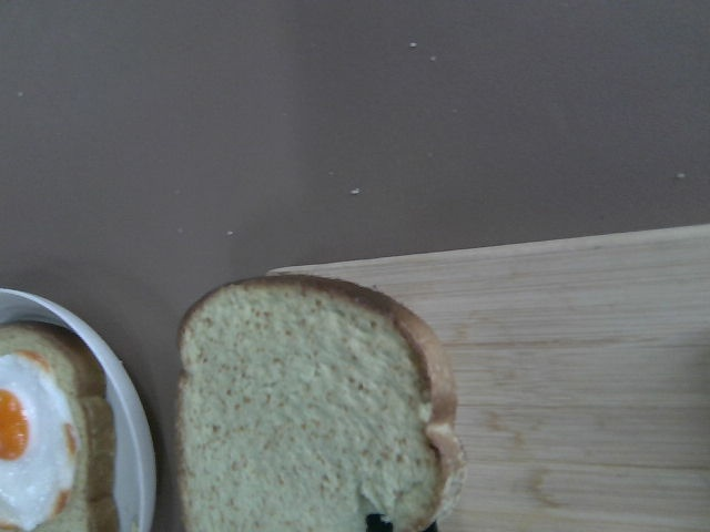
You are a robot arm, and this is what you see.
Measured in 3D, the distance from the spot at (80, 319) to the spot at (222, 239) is 96 mm.
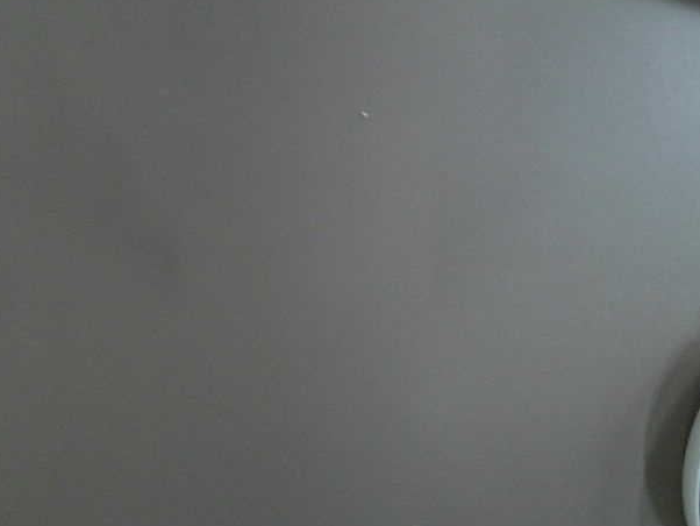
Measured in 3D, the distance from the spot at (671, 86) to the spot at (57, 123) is 354 mm.
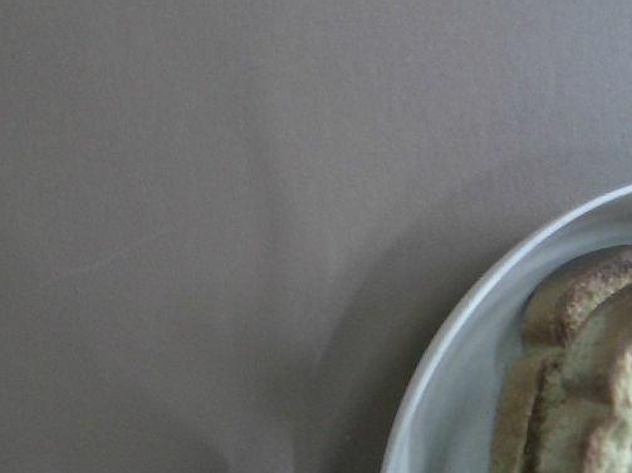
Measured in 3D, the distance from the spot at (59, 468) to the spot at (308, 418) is 67 mm.
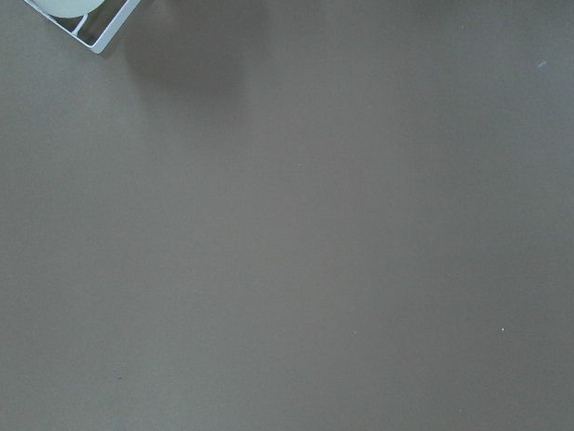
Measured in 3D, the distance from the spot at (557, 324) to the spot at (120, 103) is 454 mm.
